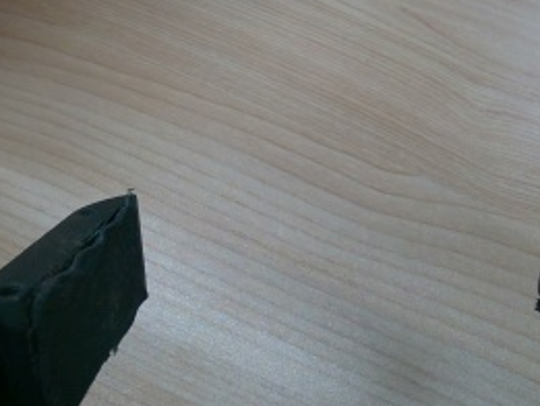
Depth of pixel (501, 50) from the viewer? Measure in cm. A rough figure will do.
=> About 21 cm
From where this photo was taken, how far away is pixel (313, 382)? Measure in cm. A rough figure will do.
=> About 13 cm
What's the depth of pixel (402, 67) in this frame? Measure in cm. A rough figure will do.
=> About 20 cm
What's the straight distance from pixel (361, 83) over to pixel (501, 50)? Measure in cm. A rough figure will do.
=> About 8 cm
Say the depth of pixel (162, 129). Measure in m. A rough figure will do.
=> About 0.17 m
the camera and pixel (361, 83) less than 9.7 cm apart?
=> No
